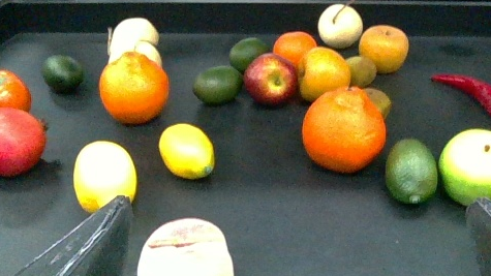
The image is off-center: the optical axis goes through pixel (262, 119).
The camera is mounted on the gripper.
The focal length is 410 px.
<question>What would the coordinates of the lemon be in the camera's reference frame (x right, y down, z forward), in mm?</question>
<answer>(-88, 35, 491)</answer>
